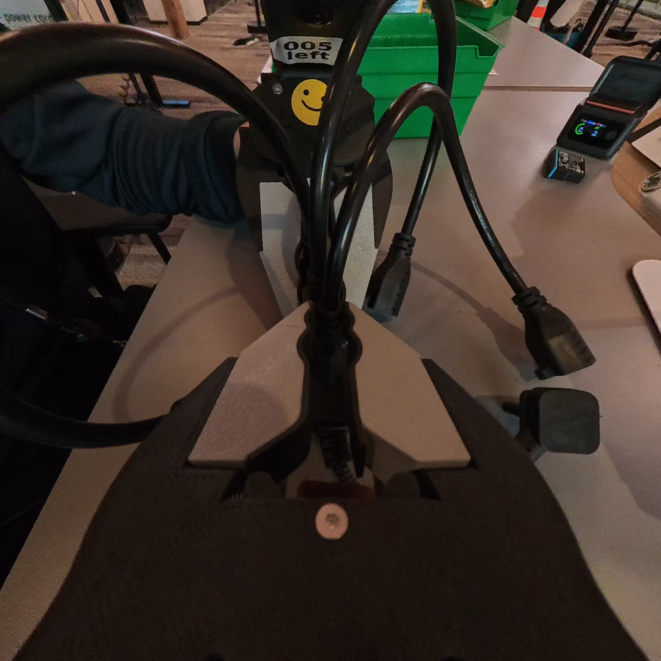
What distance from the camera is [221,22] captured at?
3966mm

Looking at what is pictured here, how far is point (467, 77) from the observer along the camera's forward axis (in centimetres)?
36.0

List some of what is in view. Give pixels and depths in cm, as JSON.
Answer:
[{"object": "lit screen", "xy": [604, 125], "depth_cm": 36.7}, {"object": "flat black plug", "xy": [561, 418], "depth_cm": 14.7}, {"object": "narrow black power strip", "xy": [331, 357], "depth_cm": 14.8}]

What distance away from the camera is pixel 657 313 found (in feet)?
0.762

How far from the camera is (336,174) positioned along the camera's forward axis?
0.171 m

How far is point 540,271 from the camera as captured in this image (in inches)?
10.46

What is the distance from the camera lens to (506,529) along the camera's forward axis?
0.171ft

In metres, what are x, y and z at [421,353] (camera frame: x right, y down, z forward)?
(0.070, 0.018, 0.215)

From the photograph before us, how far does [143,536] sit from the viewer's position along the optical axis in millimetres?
51

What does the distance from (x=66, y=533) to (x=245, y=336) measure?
0.149 meters

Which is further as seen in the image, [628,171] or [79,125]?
[79,125]

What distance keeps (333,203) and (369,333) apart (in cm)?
10.2

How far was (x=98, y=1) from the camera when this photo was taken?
4.234 feet

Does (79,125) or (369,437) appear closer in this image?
(369,437)

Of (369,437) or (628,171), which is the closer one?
(369,437)

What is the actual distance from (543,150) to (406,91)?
0.436 meters

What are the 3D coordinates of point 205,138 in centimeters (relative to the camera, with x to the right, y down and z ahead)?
(-11.6, -17.7, 25.6)

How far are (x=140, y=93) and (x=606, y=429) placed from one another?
3328 millimetres
